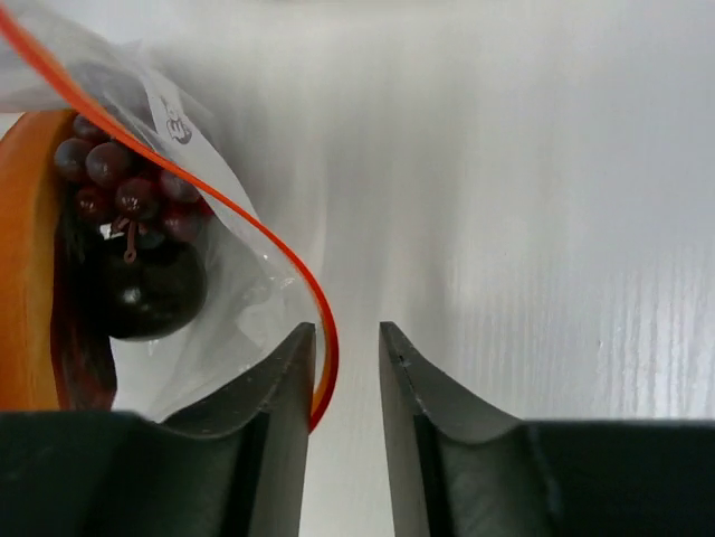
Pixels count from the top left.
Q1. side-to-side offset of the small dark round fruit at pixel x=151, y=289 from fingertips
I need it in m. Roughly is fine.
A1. Left: 0.09 m

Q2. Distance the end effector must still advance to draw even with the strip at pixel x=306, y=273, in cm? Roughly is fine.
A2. 7 cm

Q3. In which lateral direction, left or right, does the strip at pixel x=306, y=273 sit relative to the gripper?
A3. Left

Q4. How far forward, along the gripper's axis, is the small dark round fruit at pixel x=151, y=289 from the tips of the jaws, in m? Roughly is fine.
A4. 0.05 m

